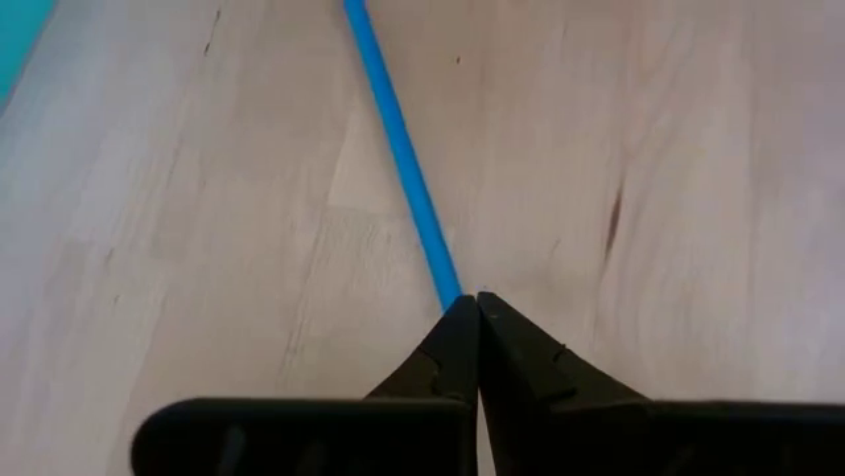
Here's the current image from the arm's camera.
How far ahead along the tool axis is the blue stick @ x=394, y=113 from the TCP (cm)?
~5.2 cm.
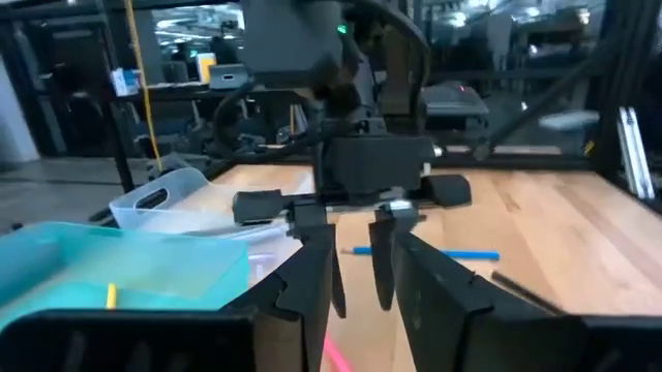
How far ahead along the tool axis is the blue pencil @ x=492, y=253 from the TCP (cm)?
~22.3 cm.
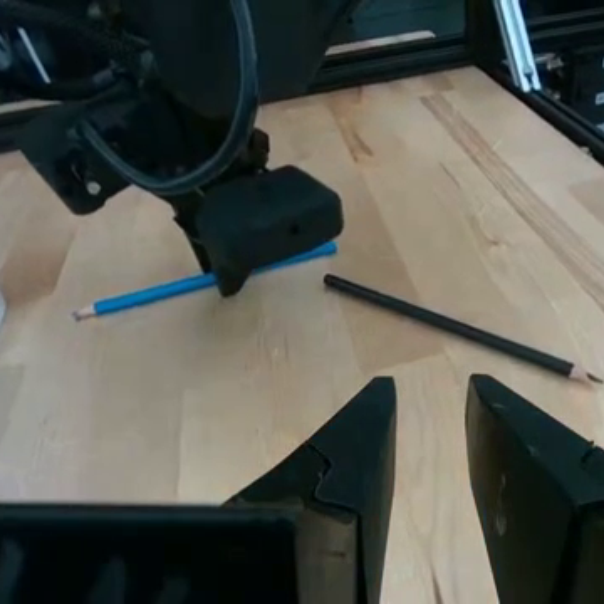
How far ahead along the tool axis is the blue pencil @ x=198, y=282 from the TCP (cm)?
~24.0 cm.
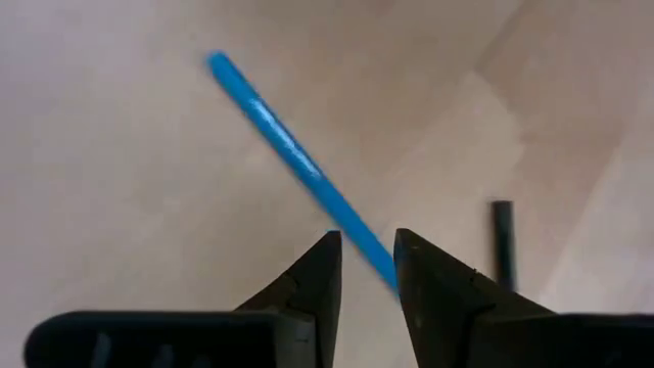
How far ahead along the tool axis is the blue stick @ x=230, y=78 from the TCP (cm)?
~2.4 cm.
